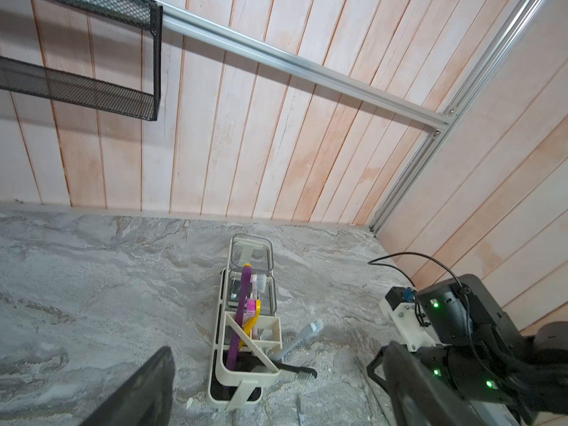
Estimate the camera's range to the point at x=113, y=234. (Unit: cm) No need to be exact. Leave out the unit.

48

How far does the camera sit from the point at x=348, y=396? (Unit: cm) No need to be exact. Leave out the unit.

40

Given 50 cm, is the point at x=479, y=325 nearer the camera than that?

yes

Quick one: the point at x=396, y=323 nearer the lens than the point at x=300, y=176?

yes

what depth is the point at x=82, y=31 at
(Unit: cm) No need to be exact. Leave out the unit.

38

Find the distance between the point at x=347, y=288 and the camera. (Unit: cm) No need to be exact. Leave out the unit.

59

